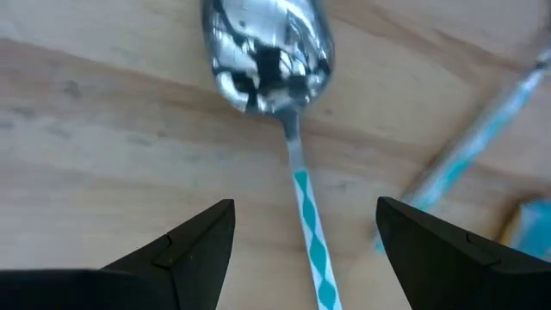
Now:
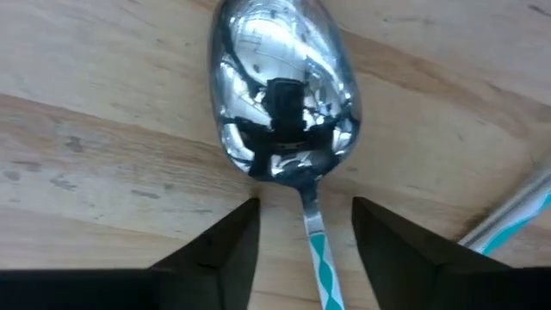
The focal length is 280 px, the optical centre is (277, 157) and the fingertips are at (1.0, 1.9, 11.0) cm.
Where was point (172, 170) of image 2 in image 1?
[166, 116]
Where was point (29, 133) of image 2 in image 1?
[27, 79]
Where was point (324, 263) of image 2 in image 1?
[307, 200]
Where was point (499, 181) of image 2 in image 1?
[451, 121]
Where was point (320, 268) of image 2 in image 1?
[304, 205]
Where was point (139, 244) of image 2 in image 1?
[131, 194]
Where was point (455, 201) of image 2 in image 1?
[415, 141]
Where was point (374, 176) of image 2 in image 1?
[347, 118]
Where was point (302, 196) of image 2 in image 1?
[285, 127]
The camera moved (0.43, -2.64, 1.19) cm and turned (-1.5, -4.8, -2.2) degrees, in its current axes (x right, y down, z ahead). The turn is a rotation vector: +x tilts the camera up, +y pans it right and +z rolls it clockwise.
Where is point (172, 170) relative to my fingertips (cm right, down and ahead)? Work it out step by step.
Same point in image 1: (166, 116)
Lens distortion: small
Without the rotation = (166, 116) rotated by (1.5, 4.8, 2.2) degrees = (194, 106)
Disparity in y = 106 - 170 = -64 px
Pixels from centre = 106 - 157 = -51 px
Depth = (focal length * move down - pixels from centre * move ahead) / disparity = (280 * (-2.64) - (-51) * 1.19) / (-64) = (-739.2 - (-60.69)) / (-64) = -678.51 / (-64) = 10.6 cm
Right of the camera = (x - centre x) * depth / focal length = (172 - 277) * 10.6 / 280 = -4.0 cm
Down from the camera = (y - centre y) * depth / focal length = (170 - 157) * 10.6 / 280 = 0.5 cm
Offset = (right, down, depth) - fingertips = (-4.0, 0.5, 10.6) - (1.0, 1.9, 11.0) = (-5.0, -1.4, -0.4) cm
Would closing now pinch that exact spot? no
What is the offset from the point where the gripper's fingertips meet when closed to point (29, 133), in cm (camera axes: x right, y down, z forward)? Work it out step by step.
Same point in image 1: (27, 79)
Lens distortion: small
Without the rotation = (27, 79) rotated by (1.5, 4.8, 2.2) degrees = (68, 68)
Disparity in y = 68 - 133 = -65 px
Pixels from centre = 68 - 157 = -89 px
Depth = (focal length * move down - pixels from centre * move ahead) / disparity = (280 * (-2.64) - (-89) * 1.19) / (-65) = (-739.2 - (-105.91)) / (-65) = -633.29 / (-65) = 9.7 cm
Right of the camera ~ -8.8 cm
Down from the camera ~ -0.8 cm
Offset = (right, down, depth) - fingertips = (-8.8, -0.8, 9.7) - (1.0, 1.9, 11.0) = (-9.8, -2.7, -1.3) cm
Would closing now pinch that exact spot? no
